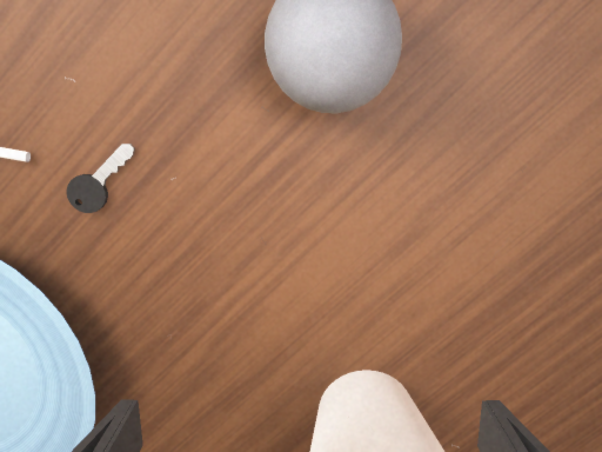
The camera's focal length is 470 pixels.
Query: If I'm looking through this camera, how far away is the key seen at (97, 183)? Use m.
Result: 0.267 m
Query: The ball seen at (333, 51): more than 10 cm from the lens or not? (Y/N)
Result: Y
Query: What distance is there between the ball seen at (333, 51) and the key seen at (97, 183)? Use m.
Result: 0.156 m
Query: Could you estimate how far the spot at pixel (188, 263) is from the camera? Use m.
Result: 0.283 m
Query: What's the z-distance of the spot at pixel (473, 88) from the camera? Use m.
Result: 0.254 m
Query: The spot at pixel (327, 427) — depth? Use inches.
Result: 10.1 in
